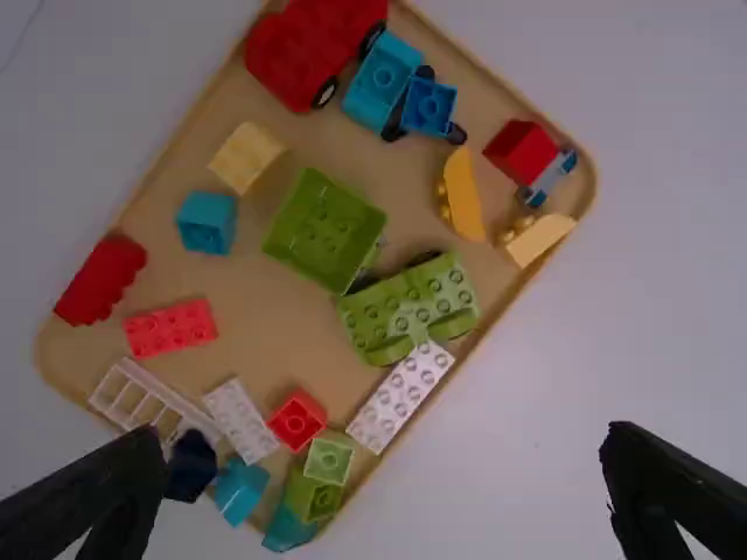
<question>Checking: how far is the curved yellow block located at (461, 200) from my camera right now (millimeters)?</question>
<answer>304 millimeters</answer>
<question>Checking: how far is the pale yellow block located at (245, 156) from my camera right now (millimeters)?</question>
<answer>312 millimeters</answer>
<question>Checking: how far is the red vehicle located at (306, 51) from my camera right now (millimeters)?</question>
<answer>295 millimeters</answer>
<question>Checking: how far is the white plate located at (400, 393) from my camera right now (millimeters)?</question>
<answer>341 millimeters</answer>
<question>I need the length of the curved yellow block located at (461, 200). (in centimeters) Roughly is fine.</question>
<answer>6 centimeters</answer>
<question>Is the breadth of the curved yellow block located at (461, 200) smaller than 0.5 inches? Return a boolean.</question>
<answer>false</answer>
